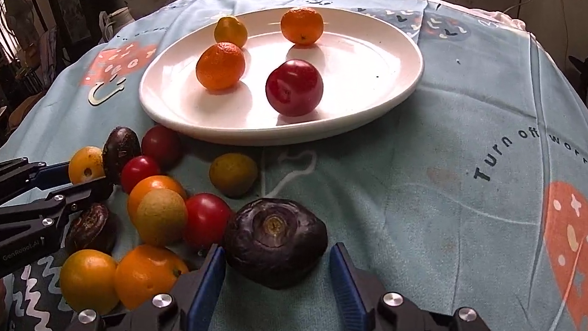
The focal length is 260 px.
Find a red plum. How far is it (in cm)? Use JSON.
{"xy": [294, 86], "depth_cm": 15.7}
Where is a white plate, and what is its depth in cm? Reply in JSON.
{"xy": [362, 75], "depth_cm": 21.0}
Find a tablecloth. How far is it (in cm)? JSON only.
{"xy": [430, 182], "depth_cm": 13.7}
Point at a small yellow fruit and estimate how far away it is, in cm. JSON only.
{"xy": [230, 31], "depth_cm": 24.7}
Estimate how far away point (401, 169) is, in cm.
14.6
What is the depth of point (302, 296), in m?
0.113
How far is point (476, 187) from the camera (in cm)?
12.9
